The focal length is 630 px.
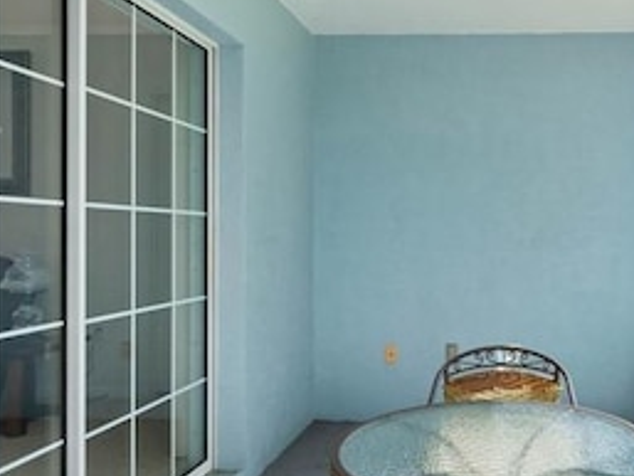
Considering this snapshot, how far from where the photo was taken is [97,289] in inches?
108

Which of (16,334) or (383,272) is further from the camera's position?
(383,272)

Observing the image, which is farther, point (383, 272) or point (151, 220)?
point (383, 272)

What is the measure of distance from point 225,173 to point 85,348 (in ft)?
4.07

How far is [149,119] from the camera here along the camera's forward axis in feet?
10.2

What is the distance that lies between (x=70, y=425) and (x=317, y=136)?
2639mm

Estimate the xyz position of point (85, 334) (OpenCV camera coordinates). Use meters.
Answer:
(-0.77, 0.34, 2.65)

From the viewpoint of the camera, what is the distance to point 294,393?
430cm

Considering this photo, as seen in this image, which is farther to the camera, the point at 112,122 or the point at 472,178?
the point at 472,178

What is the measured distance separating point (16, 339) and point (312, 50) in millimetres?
2921

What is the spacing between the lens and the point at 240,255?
358cm

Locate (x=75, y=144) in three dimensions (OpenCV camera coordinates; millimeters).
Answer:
(-789, -336, 2575)

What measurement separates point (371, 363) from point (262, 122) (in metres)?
1.82

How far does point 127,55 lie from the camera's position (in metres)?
2.94

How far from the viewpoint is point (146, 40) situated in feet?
10.1

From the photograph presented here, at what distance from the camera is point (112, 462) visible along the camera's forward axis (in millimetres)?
2856

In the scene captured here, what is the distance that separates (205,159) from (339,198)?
4.19 ft

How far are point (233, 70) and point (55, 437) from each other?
1.90m

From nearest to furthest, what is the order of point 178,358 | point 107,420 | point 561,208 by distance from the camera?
point 107,420 → point 178,358 → point 561,208

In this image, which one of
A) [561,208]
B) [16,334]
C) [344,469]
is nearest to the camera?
[344,469]

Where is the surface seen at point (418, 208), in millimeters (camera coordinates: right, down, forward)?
(736, -210, 4433)

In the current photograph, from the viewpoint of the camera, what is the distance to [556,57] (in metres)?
4.09

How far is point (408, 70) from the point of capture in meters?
4.43
